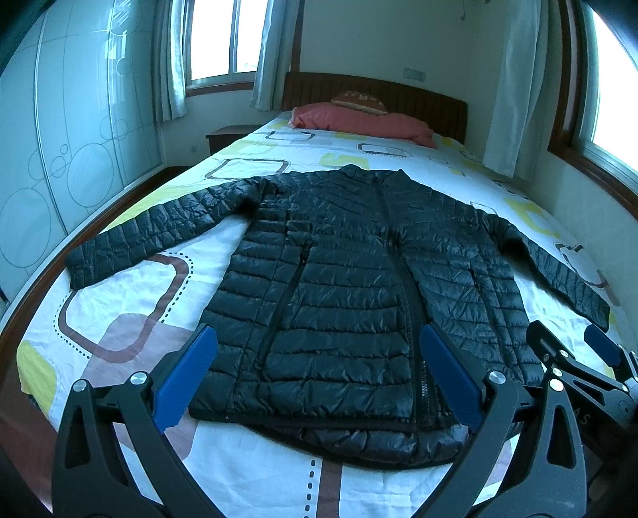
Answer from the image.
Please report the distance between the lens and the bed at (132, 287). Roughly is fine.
0.31 m

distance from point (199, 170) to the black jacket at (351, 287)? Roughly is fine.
0.66 m

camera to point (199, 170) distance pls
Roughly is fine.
0.71 m

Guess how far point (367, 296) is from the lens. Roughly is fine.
0.32 m

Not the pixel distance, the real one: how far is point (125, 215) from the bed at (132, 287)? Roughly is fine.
0.28 m

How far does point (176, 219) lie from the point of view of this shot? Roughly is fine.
0.44 m

